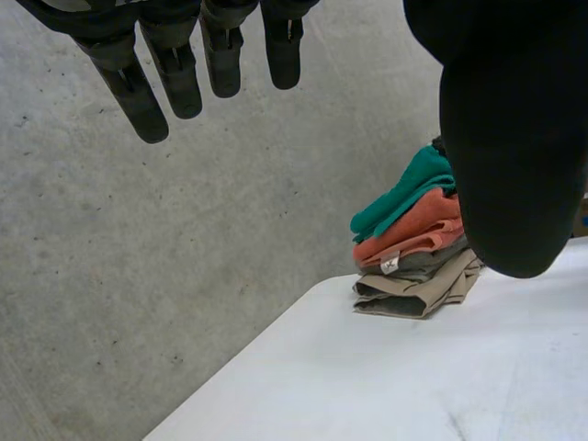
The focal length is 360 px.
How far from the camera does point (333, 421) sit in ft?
1.44

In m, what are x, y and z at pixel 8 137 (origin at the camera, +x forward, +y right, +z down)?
(0.581, -0.465, -0.140)

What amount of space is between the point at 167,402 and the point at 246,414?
8.24 inches

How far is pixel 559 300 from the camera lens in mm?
461

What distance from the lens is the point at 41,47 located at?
2.112 feet

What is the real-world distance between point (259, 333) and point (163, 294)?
0.804 ft

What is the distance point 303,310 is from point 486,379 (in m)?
0.48

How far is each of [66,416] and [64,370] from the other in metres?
0.07

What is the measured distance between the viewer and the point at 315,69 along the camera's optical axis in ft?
3.96

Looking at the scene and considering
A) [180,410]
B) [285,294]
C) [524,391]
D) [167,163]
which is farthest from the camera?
[285,294]

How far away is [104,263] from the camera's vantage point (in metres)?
0.64

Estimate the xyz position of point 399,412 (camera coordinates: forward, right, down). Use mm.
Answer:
(405, 118, 214)

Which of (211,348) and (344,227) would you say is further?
(344,227)

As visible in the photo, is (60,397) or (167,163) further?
(167,163)

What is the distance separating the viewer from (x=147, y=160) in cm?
73.5

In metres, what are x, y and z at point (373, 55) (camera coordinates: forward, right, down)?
(1.517, 0.332, -0.711)

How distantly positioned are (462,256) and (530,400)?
10.89 inches

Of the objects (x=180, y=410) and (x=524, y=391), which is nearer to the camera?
(x=524, y=391)

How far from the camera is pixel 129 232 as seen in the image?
0.68m

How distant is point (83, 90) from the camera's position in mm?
677

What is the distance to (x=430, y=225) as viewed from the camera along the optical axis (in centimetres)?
55.5

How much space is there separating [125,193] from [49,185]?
4.88 inches

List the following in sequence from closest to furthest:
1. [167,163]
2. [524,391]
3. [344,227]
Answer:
[524,391], [167,163], [344,227]
